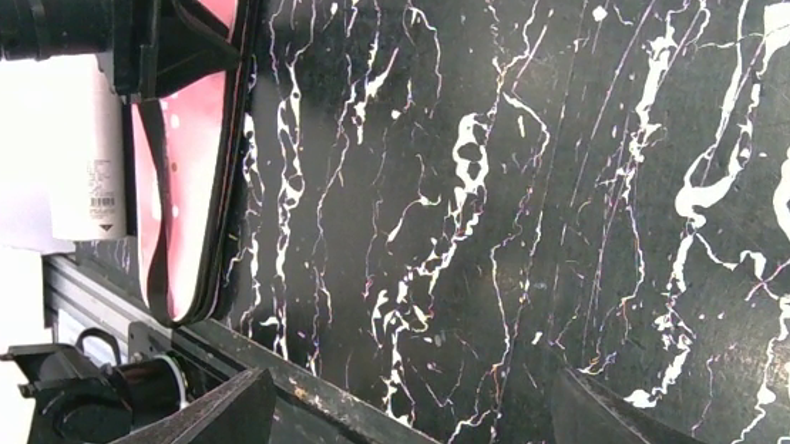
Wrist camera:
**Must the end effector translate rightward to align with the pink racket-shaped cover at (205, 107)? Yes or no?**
no

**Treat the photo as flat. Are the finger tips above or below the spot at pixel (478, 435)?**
In the photo, the finger tips are above the spot at pixel (478, 435).

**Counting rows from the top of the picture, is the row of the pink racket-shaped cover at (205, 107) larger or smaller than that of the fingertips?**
The row number is smaller for the pink racket-shaped cover at (205, 107).

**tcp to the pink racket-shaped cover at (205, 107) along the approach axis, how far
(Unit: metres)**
It's 0.35 metres.

